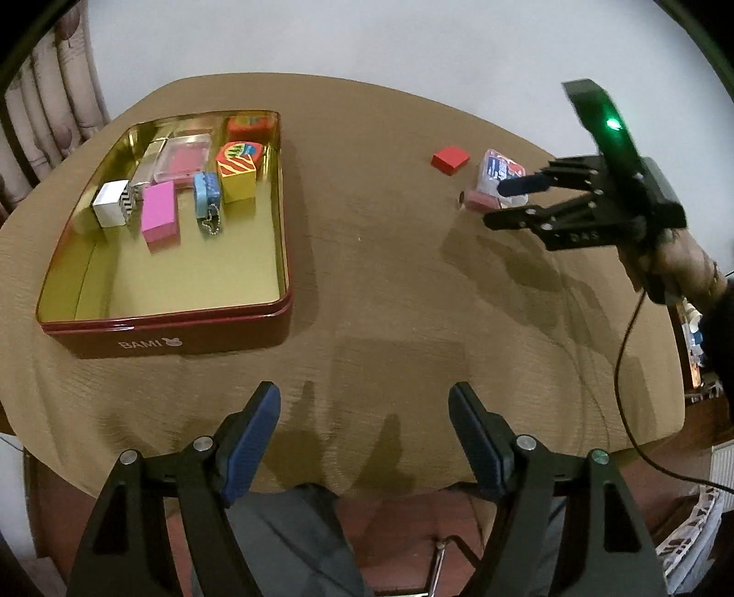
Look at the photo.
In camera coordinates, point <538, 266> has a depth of 27.6 centimeters.
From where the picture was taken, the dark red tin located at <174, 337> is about 13.4 centimeters away.
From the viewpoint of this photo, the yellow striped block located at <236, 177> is 20.4 centimeters away.
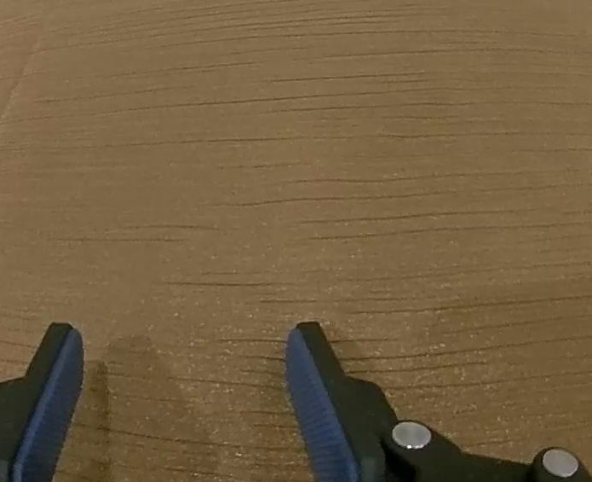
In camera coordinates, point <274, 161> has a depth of 18.9 centimeters.
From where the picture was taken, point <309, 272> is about 16.3 centimeters away.
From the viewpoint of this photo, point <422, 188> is 17.9 centimeters away.
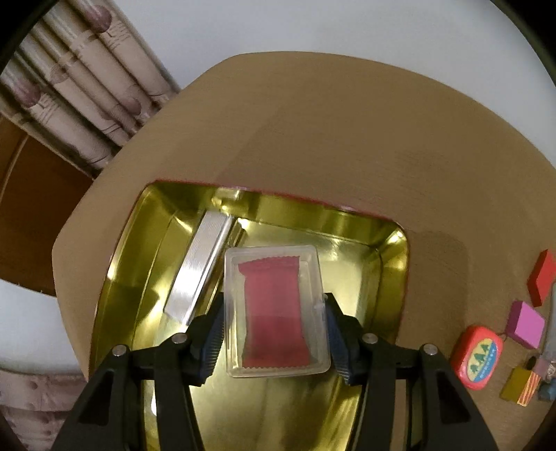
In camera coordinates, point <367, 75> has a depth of 19.2 centimeters.
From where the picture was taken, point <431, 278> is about 10.8 centimeters away.
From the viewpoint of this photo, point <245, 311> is 10.5 centimeters away.
